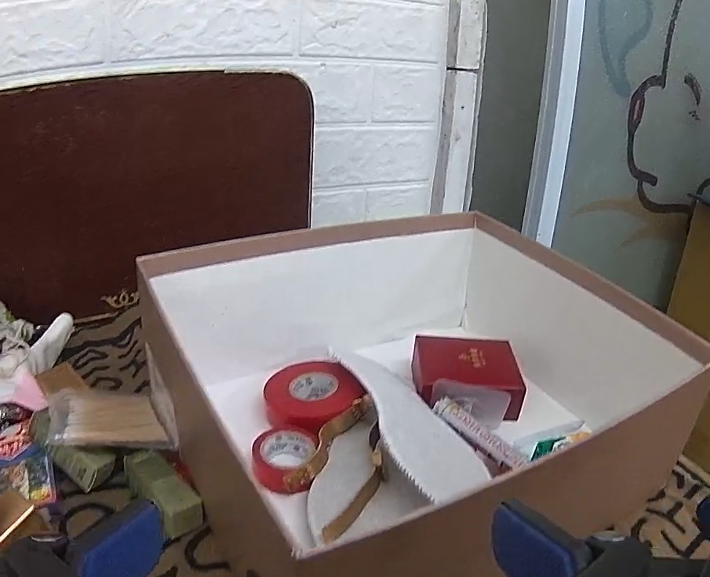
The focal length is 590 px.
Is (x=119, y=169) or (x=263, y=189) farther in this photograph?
(x=263, y=189)

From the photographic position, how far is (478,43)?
0.676 m

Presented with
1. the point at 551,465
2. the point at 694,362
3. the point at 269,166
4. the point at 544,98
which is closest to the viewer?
the point at 551,465

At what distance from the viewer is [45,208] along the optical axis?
46.9 cm

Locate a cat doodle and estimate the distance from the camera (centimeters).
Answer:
[672, 67], 90.1 centimeters

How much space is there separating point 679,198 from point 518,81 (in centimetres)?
49.4

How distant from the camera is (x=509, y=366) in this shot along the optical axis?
17.66 inches

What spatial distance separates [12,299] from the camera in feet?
1.573

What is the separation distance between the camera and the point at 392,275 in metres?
0.500

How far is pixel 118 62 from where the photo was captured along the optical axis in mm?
493

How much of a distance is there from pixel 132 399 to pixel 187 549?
127 mm

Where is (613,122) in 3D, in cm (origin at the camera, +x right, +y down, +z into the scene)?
(41.7, -27.9, 85.7)

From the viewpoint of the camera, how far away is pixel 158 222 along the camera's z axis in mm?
531

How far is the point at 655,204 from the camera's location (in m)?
1.013

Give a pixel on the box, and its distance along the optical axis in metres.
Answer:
[413,563], 0.215 metres

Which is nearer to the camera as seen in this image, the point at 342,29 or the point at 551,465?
the point at 551,465

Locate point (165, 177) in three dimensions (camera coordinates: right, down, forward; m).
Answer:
(-0.174, -0.106, 0.519)

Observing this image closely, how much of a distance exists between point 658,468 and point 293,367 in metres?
0.279

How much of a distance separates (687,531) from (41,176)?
22.96 inches
